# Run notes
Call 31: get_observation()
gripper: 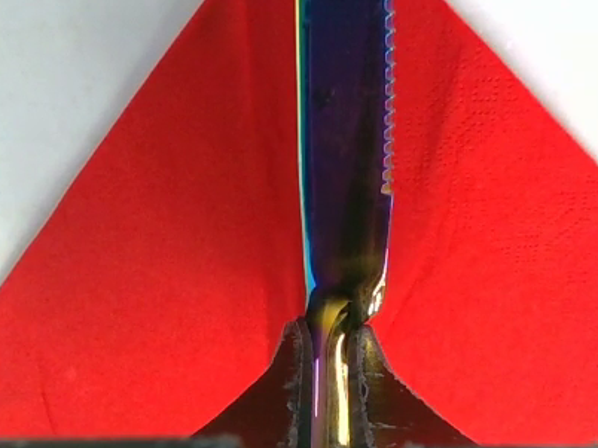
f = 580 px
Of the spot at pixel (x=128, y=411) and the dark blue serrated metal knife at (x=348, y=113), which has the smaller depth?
dark blue serrated metal knife at (x=348, y=113)
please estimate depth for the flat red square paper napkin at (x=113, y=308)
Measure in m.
0.173
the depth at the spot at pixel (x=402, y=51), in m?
0.143
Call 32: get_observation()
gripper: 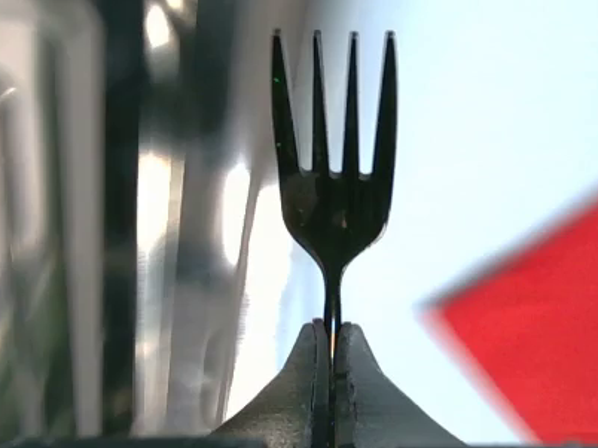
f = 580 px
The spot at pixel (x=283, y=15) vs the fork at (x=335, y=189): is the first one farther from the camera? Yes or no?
Yes
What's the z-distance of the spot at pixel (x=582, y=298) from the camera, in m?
0.219
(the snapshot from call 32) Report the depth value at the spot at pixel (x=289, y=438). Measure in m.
0.077
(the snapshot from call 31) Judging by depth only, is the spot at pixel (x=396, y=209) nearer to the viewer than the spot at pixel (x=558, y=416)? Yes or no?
Yes
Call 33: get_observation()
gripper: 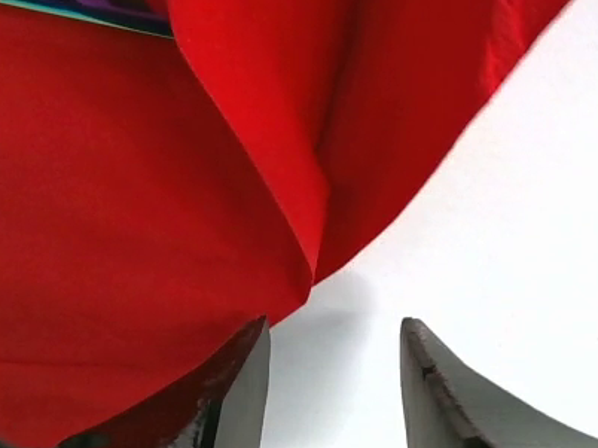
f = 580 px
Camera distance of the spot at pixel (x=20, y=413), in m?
0.152
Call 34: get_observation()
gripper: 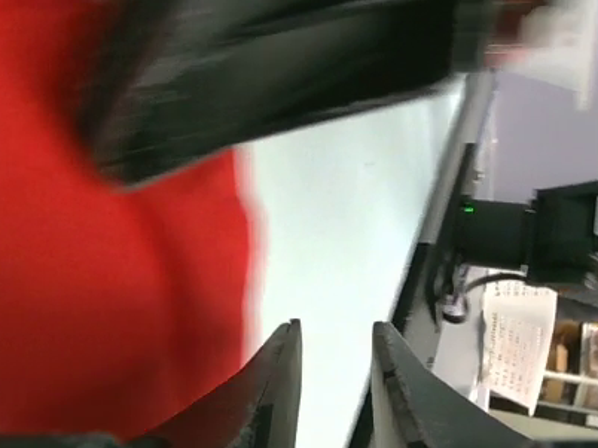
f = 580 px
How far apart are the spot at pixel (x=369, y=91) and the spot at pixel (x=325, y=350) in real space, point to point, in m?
0.166
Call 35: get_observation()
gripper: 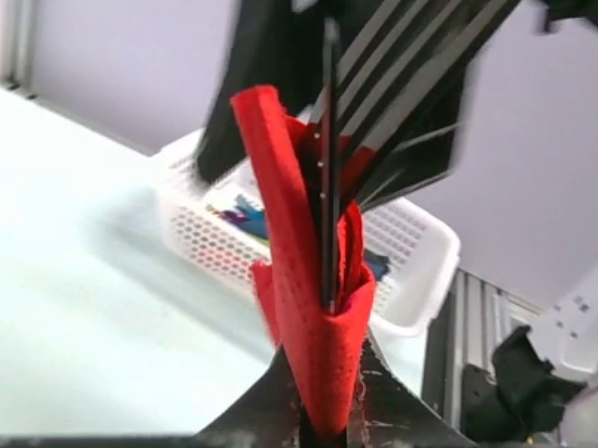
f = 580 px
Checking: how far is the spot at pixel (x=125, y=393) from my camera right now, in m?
0.530
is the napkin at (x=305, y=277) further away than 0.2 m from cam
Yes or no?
No
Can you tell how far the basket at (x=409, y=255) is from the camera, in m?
0.793
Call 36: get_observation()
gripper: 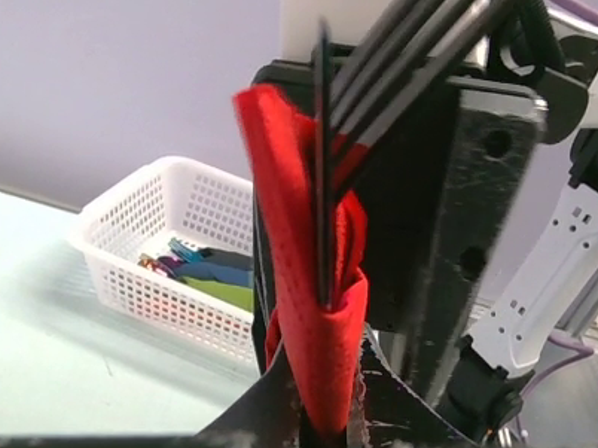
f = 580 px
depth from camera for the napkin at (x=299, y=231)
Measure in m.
0.088
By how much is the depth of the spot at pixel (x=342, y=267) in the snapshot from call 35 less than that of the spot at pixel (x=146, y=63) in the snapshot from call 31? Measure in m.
0.049
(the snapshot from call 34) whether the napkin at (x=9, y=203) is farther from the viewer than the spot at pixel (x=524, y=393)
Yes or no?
No
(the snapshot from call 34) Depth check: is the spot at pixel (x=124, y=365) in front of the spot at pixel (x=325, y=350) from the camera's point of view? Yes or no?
Yes
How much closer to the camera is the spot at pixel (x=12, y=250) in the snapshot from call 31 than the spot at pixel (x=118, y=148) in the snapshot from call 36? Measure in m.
0.709
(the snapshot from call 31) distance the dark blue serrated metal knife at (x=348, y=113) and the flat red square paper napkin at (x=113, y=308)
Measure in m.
0.095
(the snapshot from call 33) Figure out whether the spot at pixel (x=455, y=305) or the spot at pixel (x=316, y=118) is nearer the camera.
spot at pixel (x=316, y=118)
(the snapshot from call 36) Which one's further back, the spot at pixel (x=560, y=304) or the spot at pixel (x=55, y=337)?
spot at pixel (x=55, y=337)
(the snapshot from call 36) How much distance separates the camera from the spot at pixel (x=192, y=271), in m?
0.758
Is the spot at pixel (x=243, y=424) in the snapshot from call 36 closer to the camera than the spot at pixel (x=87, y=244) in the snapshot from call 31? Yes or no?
Yes
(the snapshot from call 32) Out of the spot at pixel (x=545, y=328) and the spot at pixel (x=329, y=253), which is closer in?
spot at pixel (x=329, y=253)
